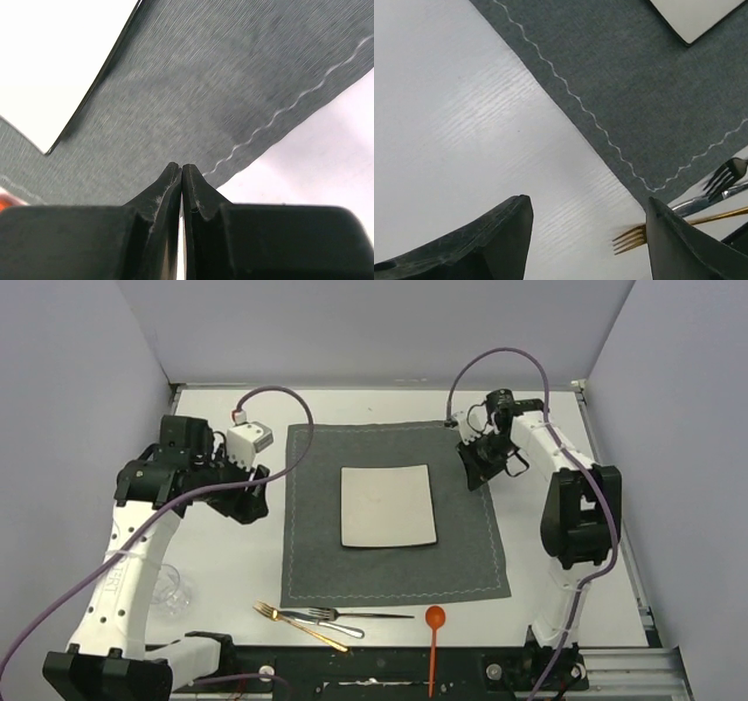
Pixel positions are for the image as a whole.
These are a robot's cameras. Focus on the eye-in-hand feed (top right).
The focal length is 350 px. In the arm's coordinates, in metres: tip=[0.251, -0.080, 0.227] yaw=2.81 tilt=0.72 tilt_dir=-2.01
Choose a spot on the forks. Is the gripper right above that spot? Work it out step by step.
Forks: pixel (726, 181)
Where the gripper would land: (577, 143)
Offset right in the image ≈ 0.165 m
Offset up in the image ≈ -0.044 m
Image right, in the arm's axes = (cos(yaw), sin(yaw)) = (cos(2.81), sin(2.81)) = (-0.946, 0.326)
Image up, in the arm's axes = (-sin(yaw), cos(yaw)) = (-0.326, -0.946)
Move = offset right * image right + offset up * image up = 0.165 * (-0.946, 0.326) + (-0.044) * (-0.326, -0.946) = (-0.142, 0.095) m
Target = tip + move = (0.251, -0.080) + (-0.142, 0.095) = (0.109, 0.015) m
Length of the move = sqrt((-0.142)^2 + 0.095^2) = 0.171 m
Lined up (within 0.02 m)? 0.171 >= 0.02, so no
